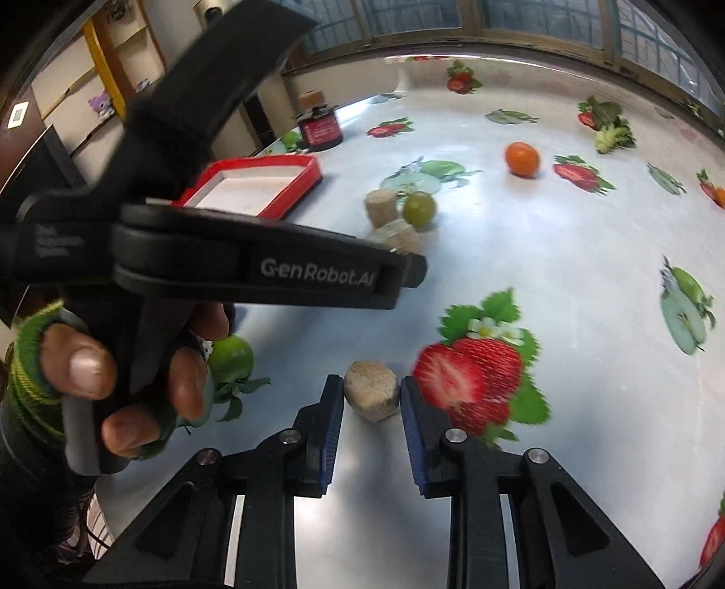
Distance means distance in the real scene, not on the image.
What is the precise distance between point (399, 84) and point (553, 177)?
47.1 cm

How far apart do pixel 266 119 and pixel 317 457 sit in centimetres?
202.8

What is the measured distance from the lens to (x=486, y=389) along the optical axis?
12.7 cm

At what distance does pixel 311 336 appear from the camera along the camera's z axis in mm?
170

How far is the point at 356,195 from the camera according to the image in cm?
25.0

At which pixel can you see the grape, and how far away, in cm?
(419, 207), 18.9 cm

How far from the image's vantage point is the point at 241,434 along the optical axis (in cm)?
14.1

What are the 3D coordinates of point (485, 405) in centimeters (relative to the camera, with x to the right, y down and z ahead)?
(5.6, 4.6, 12.2)

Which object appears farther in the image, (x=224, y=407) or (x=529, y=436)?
(x=224, y=407)

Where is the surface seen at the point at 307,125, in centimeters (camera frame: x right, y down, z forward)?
(-8.5, -25.6, 31.6)

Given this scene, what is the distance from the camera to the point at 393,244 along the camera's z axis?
0.553 feet

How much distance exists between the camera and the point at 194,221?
0.161 feet

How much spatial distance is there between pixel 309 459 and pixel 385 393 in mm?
49

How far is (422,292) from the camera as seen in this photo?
0.553 feet

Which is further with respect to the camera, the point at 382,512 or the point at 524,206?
the point at 524,206

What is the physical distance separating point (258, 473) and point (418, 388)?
7.1 centimetres

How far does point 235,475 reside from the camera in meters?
0.062

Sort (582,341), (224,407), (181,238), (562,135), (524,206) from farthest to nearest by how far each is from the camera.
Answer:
(562,135)
(524,206)
(224,407)
(582,341)
(181,238)
